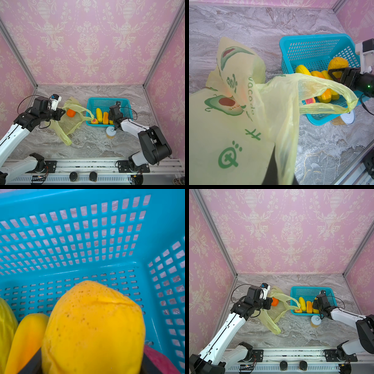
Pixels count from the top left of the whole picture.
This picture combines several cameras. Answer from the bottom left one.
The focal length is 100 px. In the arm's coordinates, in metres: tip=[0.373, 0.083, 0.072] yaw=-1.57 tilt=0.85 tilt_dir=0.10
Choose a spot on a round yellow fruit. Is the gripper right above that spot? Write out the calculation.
Round yellow fruit: at (92, 325)
Where the gripper would land: (87, 338)
Error right in the picture ≈ 0.007 m
Error up in the picture ≈ 0.011 m
Picture right, in the arm's axes = (cos(yaw), sin(yaw)) = (cos(-1.57), sin(-1.57)) = (0.001, -1.000)
Picture up, in the arm's axes = (-sin(yaw), cos(yaw)) = (1.000, 0.001)
Move = error right * picture right + error up * picture up = 0.007 * (0.001, -1.000) + 0.011 * (1.000, 0.001) = (0.011, -0.007) m
New position = tip + move = (0.373, 0.083) + (0.011, -0.007) = (0.384, 0.076) m
Length of the move = sqrt(0.011^2 + (-0.007)^2) = 0.013 m
Lined up (within 0.02 m)? 0.013 < 0.02, so yes
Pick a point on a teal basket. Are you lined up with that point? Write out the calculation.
Teal basket: at (52, 205)
Where the gripper would land: (87, 338)
Error right in the picture ≈ -0.029 m
Error up in the picture ≈ 0.110 m
Picture right, in the arm's axes = (cos(yaw), sin(yaw)) = (cos(-1.57), sin(-1.57)) = (0.001, -1.000)
Picture up, in the arm's axes = (-sin(yaw), cos(yaw)) = (1.000, 0.001)
Move = error right * picture right + error up * picture up = -0.029 * (0.001, -1.000) + 0.110 * (1.000, 0.001) = (0.110, 0.029) m
New position = tip + move = (0.373, 0.083) + (0.110, 0.029) = (0.483, 0.112) m
Length of the move = sqrt(0.110^2 + 0.029^2) = 0.114 m
Lined up (within 0.02 m)? 0.114 >= 0.02, so no
